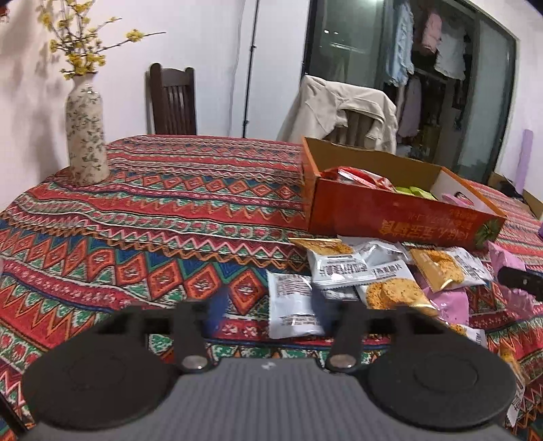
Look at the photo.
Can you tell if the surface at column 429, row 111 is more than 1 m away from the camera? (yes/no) Yes
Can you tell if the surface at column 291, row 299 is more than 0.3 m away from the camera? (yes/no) No
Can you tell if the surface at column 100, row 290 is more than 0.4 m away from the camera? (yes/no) No
